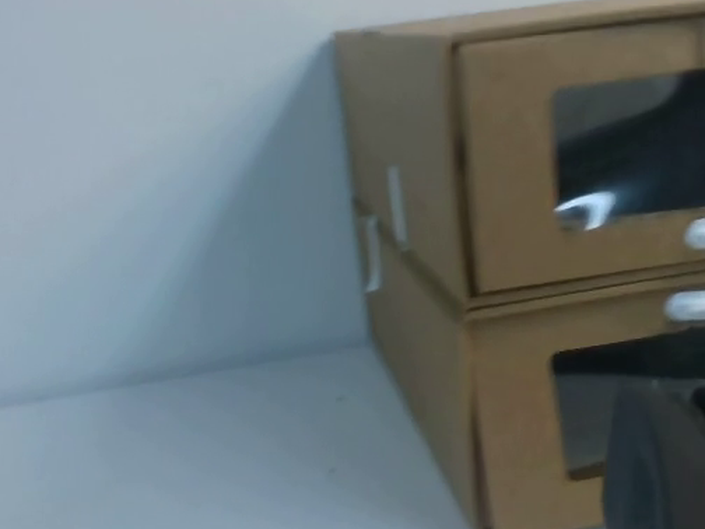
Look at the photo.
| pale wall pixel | 122,132 |
